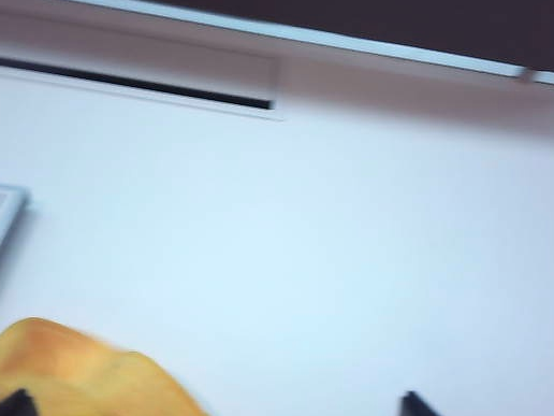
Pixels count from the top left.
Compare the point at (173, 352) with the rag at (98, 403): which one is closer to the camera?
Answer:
The rag at (98, 403)
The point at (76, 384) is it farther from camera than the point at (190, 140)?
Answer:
No
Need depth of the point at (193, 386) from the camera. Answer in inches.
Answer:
About 11.8 inches
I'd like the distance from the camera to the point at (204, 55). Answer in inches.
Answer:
About 21.4 inches
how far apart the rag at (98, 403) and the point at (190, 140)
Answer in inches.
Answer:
About 10.4 inches
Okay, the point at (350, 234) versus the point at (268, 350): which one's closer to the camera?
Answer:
The point at (268, 350)
